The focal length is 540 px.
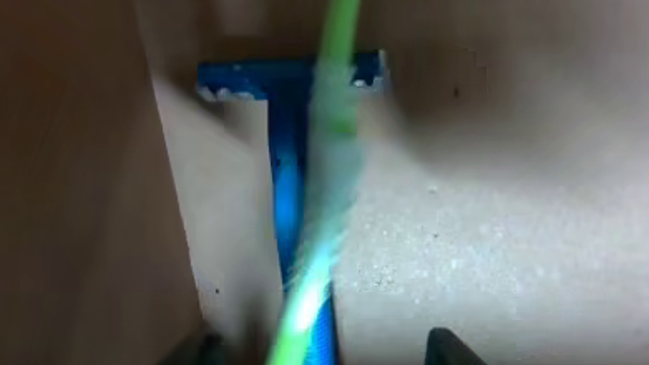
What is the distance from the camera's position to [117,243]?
4.25 inches

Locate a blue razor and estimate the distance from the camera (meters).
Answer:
[291, 131], 0.115 meters

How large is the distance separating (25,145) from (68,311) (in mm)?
29

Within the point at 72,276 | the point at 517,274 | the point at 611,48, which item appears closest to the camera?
the point at 72,276

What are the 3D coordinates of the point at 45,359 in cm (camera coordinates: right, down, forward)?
(-4.4, 2.8, 8.4)

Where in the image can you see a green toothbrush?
(344, 83)

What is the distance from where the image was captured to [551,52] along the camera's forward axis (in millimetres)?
120

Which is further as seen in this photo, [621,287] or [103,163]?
[621,287]

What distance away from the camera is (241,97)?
119mm

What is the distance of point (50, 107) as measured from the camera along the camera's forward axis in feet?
0.29

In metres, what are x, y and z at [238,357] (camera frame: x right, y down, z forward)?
(-0.025, 0.050, 0.155)

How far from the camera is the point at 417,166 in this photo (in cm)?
13.1

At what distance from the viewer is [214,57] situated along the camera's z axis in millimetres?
126

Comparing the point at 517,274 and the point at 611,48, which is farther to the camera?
the point at 517,274

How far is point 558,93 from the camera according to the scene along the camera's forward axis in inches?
4.83

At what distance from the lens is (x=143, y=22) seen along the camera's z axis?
0.409 feet

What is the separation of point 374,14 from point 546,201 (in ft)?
0.20

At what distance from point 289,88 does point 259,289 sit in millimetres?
60

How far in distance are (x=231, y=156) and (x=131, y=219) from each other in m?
0.03
